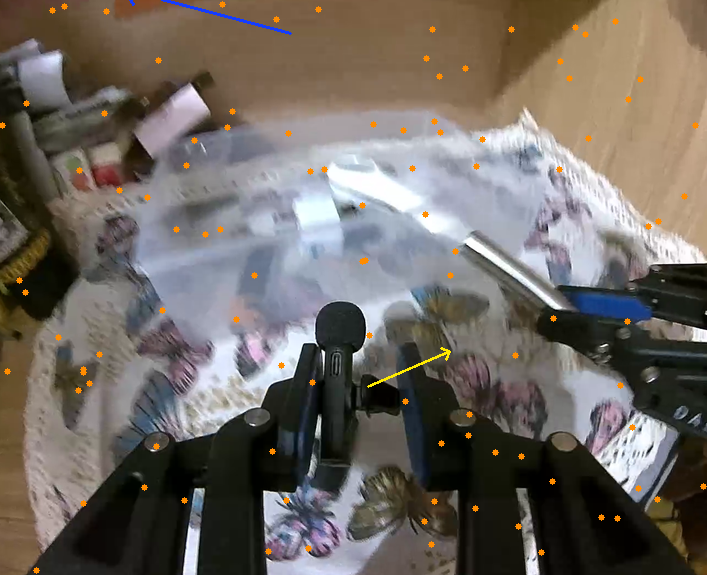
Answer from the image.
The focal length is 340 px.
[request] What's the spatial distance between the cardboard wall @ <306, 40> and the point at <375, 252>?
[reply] 29.4 cm.
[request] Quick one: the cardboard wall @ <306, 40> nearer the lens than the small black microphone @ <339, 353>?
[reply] No.
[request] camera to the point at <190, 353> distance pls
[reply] 18.8 cm.
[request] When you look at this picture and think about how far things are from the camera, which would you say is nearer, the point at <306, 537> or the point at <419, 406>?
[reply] The point at <419, 406>.
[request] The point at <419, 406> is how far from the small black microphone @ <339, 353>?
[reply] 4.4 cm.
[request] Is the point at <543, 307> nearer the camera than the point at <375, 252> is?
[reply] Yes.
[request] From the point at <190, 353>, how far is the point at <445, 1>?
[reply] 48.6 cm.
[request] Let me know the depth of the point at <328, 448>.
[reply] 10.3 cm.
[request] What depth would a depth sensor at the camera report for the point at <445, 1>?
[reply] 31.2 cm.
